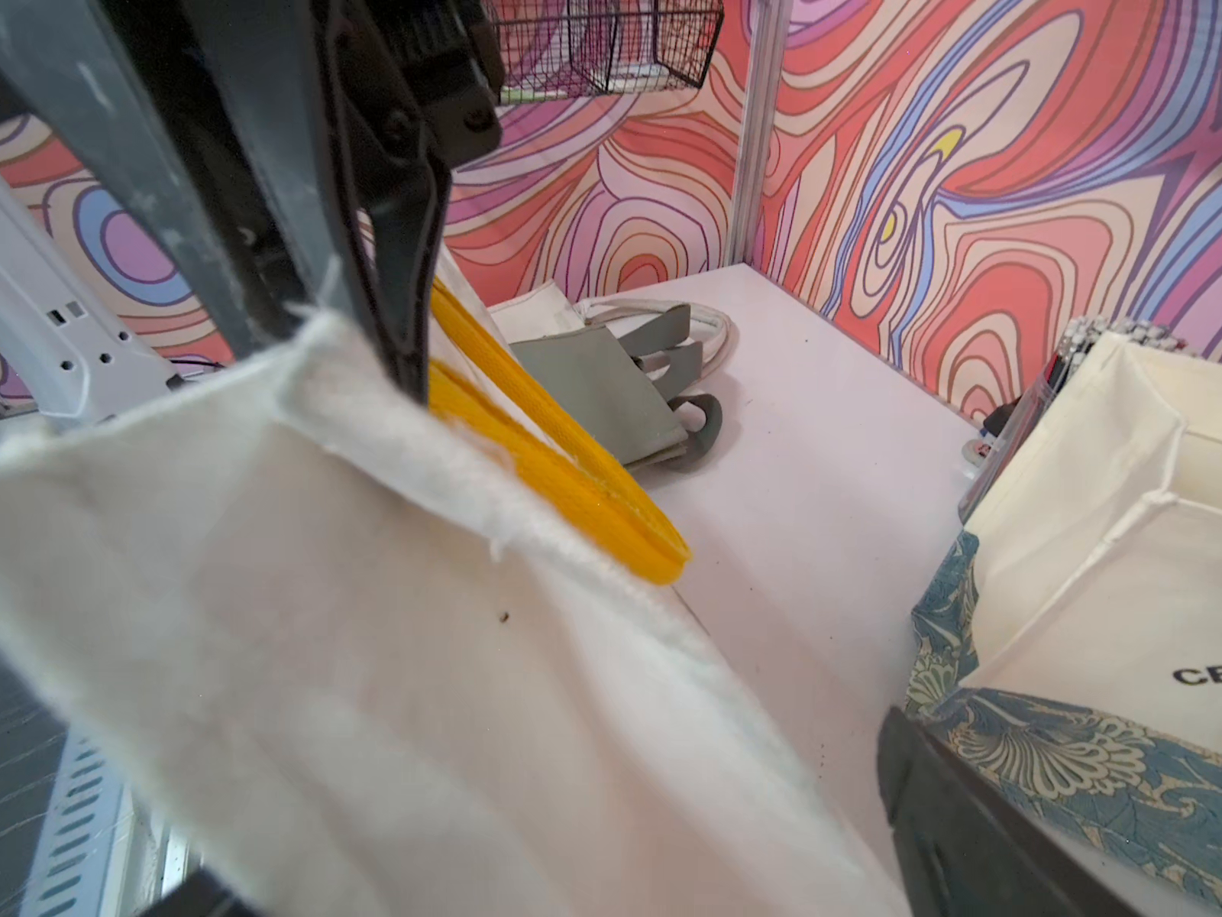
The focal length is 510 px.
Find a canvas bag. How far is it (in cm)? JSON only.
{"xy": [1155, 584], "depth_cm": 20.8}
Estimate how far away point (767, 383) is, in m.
0.64
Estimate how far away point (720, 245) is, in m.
0.91
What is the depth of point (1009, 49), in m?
0.50
